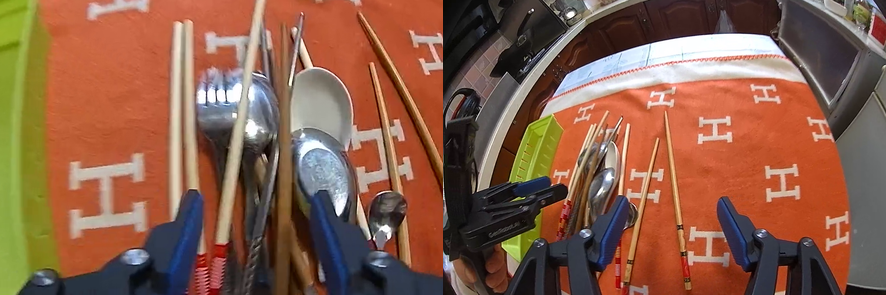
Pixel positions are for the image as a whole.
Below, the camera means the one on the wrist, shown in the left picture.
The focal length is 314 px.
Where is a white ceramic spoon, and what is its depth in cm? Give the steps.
Location: (320, 101)
Opposite edges: (291, 106), (353, 109)
Span in pixels = sqrt((353 - 291)**2 + (109 - 106)**2) = 62 px
Physical span ~ 3.6 cm
Depth = focal length * physical span / span in pixels = 314 * 3.6 / 62 = 18.2 cm
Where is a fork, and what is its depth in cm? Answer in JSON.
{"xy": [216, 101], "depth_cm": 17.5}
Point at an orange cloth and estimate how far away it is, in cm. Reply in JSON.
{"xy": [132, 61], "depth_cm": 19.2}
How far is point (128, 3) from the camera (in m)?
0.207
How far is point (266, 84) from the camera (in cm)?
19.6
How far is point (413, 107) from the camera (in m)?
0.208
